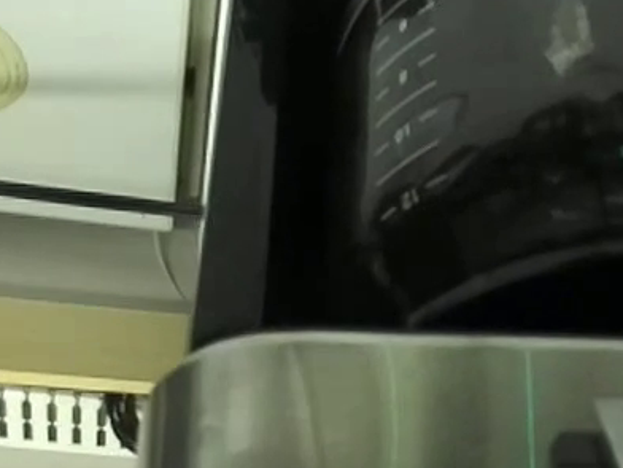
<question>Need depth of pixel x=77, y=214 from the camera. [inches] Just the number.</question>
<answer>28.1</answer>
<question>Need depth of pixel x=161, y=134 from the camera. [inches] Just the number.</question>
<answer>26.5</answer>
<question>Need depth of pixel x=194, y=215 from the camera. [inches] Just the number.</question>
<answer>27.9</answer>
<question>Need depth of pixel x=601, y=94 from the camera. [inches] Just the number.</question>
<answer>10.2</answer>
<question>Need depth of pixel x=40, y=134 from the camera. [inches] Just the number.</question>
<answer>26.7</answer>
